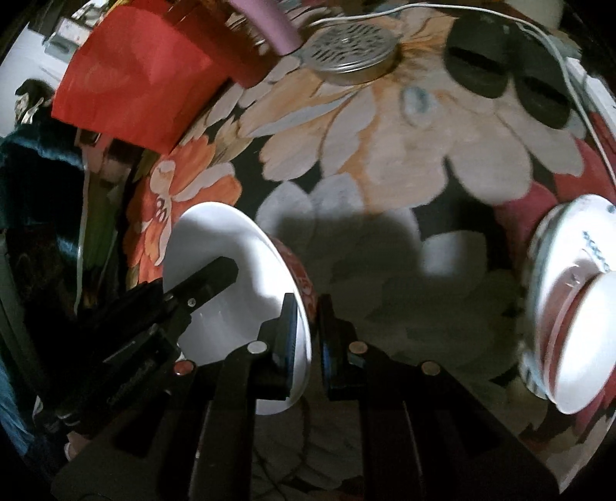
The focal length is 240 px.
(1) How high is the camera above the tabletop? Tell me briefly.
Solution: The lens's height over the tabletop is 23.4 centimetres.
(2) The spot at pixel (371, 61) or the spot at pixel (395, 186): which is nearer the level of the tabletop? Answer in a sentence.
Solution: Of the spot at pixel (371, 61) and the spot at pixel (395, 186), the spot at pixel (395, 186) is lower.
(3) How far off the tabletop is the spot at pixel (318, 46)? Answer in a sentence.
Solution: Relative to the tabletop, the height of the spot at pixel (318, 46) is 3.6 centimetres.
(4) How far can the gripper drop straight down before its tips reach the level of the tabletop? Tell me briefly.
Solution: The tool tip's height over the tabletop is 11.2 centimetres.
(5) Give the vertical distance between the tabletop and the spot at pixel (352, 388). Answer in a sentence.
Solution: Relative to the tabletop, the height of the spot at pixel (352, 388) is 16.2 centimetres.
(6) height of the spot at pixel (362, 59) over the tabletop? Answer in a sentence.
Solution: Measured up from the tabletop, the spot at pixel (362, 59) is at 3.9 centimetres.
